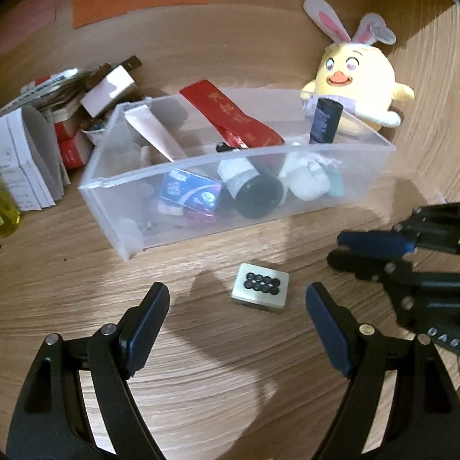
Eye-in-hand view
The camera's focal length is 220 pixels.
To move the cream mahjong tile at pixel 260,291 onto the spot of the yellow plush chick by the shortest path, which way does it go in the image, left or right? right
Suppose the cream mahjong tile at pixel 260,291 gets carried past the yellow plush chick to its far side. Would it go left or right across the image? right
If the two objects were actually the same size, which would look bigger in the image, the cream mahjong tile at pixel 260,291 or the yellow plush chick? the cream mahjong tile
